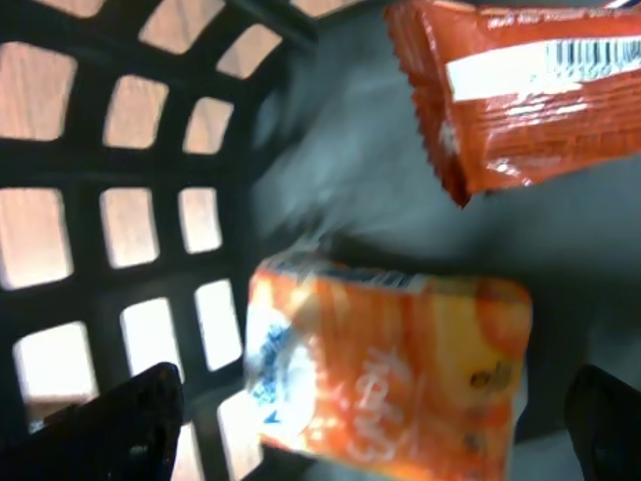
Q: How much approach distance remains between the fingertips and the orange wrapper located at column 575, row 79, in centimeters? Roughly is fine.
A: It's 2 centimeters.
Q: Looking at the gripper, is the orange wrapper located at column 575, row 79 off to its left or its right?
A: Right, as far as I can tell.
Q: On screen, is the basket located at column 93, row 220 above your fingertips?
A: Yes.
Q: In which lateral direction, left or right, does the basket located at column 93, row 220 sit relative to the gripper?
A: That's left.
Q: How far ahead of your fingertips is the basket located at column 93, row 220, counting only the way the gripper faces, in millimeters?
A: Around 24 millimeters to go.
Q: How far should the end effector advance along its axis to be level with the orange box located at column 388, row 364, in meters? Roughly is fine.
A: The orange box located at column 388, row 364 is 0.01 meters ahead.
